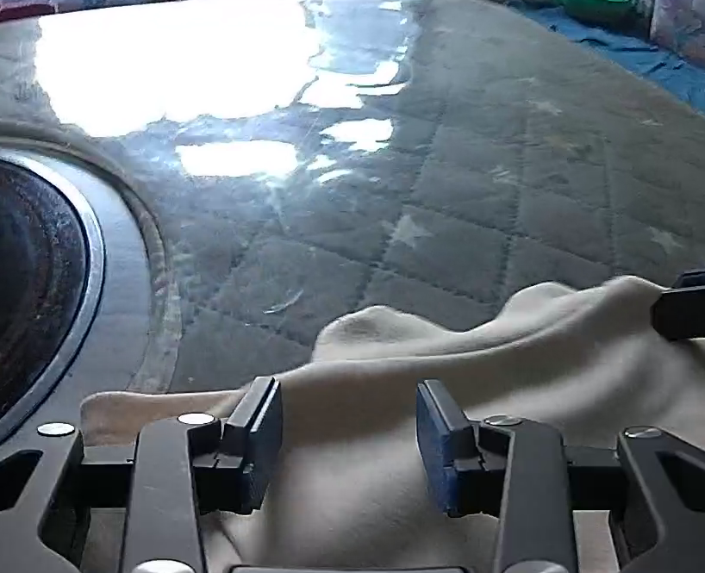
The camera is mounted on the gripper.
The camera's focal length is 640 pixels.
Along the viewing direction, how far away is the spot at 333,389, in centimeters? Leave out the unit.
18.0
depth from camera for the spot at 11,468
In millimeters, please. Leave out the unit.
86
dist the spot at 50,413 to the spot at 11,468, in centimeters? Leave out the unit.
11.5
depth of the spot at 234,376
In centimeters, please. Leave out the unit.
21.1
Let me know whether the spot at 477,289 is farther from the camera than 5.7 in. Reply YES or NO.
YES.
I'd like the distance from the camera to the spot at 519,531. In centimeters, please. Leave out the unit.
7.6
